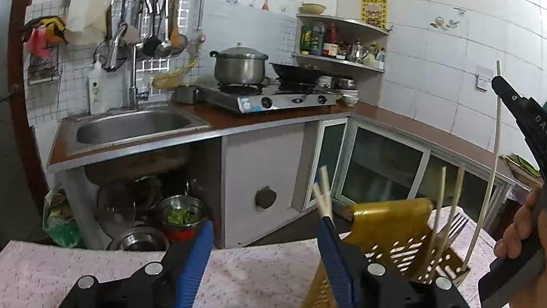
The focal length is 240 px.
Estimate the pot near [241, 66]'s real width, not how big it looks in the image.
23.6 centimeters
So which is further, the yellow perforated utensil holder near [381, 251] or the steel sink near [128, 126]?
the steel sink
